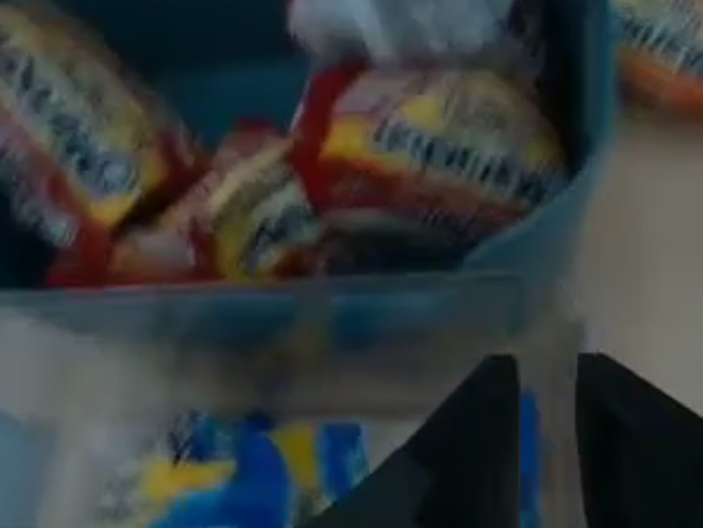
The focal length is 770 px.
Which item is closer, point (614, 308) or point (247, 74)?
point (614, 308)

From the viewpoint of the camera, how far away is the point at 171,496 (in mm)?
229

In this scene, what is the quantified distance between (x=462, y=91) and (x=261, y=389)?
0.151 meters

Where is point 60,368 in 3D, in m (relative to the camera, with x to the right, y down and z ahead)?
(-0.122, 0.045, 0.355)

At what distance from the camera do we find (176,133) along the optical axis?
34.7 cm

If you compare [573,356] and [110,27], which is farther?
[110,27]

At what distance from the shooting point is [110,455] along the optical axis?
0.338 m

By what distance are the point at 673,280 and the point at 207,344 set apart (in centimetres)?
19.7

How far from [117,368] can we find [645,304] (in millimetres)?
230

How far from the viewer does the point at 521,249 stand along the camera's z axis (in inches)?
8.77

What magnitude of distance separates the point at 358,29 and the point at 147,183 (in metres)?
0.104

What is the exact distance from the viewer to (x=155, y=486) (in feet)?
0.773

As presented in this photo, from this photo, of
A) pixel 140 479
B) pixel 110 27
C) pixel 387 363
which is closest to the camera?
pixel 140 479

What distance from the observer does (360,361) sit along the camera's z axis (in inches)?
12.88

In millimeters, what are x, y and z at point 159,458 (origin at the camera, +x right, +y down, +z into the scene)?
(-56, 58, 241)

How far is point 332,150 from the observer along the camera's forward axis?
0.867ft

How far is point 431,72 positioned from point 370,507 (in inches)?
9.91

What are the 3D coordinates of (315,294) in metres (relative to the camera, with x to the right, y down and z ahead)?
(-0.011, 0.010, 0.268)

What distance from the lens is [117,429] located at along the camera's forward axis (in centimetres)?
34.4

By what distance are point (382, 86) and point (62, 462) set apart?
0.202m

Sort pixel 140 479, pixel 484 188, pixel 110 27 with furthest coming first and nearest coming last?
pixel 110 27 → pixel 484 188 → pixel 140 479

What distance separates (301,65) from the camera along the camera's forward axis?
15.81 inches

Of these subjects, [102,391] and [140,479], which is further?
[102,391]
